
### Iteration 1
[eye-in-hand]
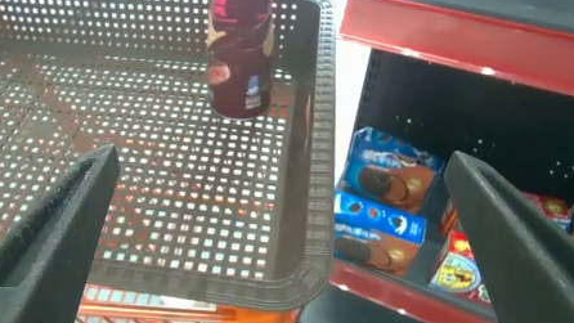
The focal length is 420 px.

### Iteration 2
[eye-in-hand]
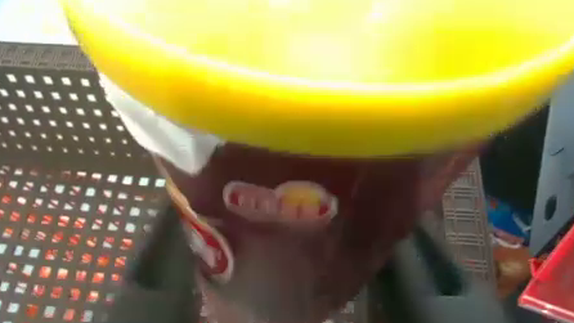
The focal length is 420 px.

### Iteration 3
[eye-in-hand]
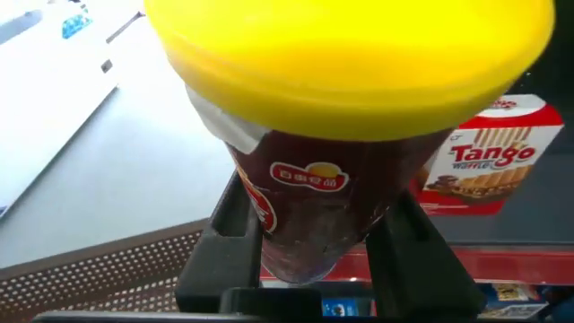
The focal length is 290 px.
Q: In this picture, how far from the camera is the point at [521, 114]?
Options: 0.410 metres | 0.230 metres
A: 0.230 metres
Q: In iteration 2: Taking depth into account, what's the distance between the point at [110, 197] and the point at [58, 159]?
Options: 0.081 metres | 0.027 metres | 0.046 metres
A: 0.046 metres
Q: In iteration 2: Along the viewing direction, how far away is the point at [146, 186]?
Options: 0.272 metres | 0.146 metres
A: 0.272 metres
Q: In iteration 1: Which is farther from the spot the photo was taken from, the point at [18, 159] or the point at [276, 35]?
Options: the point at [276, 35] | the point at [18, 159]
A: the point at [276, 35]
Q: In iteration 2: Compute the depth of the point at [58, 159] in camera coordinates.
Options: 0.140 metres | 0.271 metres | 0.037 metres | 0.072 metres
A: 0.271 metres
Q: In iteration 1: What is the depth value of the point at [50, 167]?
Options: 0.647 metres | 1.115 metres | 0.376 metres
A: 0.376 metres
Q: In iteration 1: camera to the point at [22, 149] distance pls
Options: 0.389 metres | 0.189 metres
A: 0.389 metres
